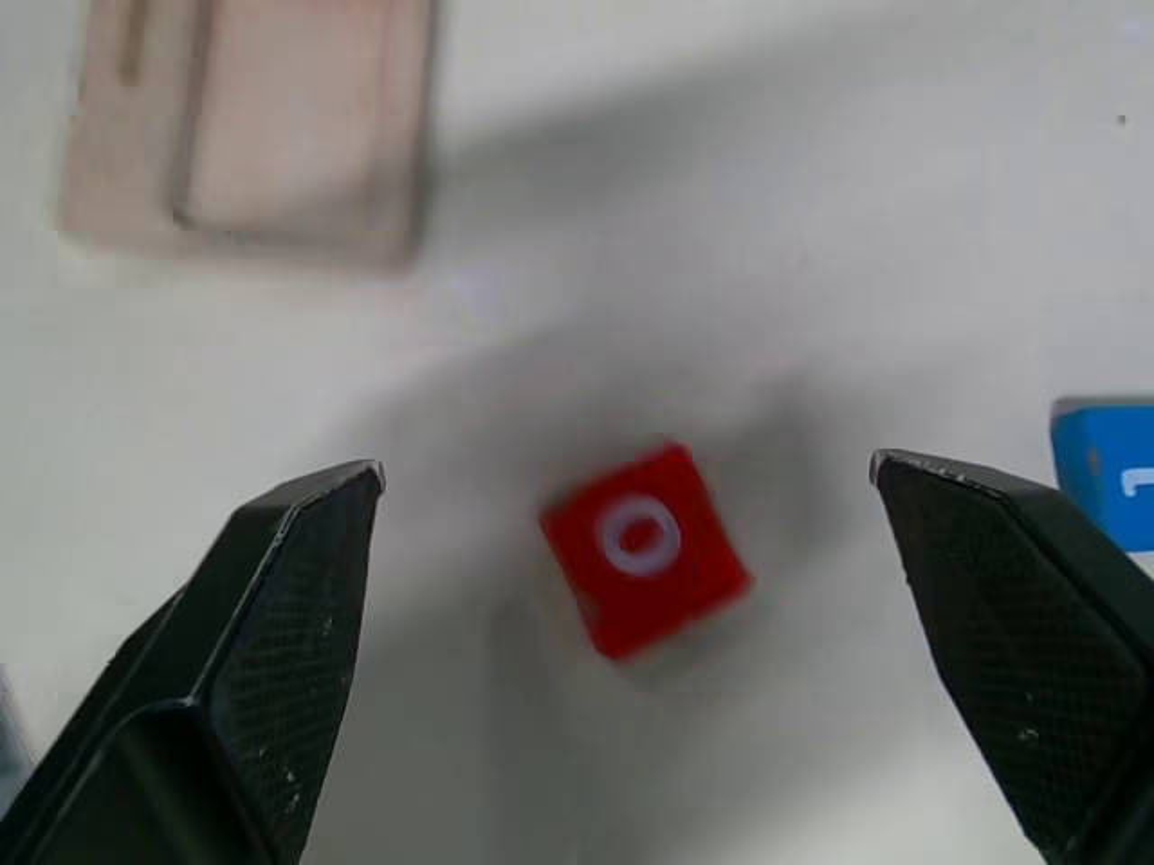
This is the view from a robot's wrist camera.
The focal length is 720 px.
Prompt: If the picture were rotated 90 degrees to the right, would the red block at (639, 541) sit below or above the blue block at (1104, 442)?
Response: above

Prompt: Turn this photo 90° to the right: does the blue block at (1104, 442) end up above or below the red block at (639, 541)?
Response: below

